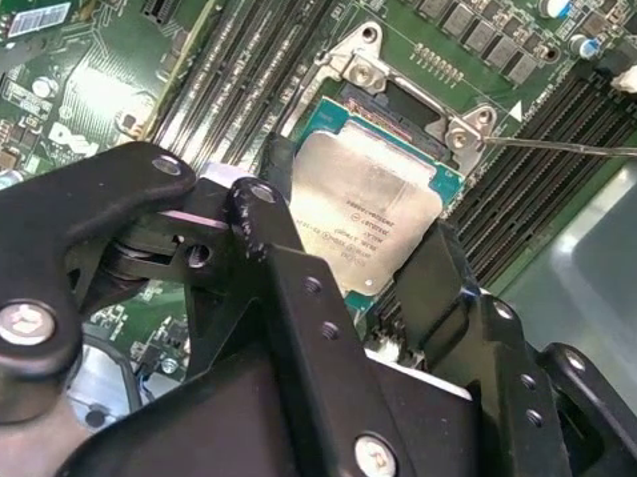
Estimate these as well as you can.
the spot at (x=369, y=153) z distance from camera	5.4 in.
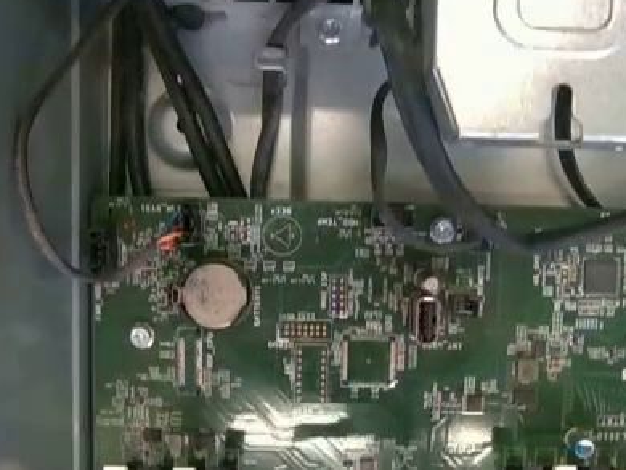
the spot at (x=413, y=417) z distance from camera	8.0 in.
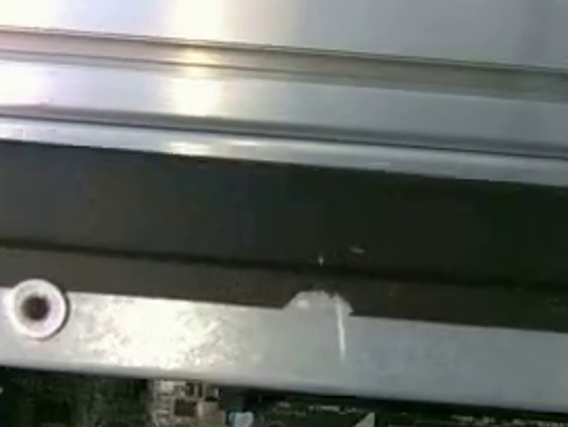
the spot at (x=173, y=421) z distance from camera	9.0 in.
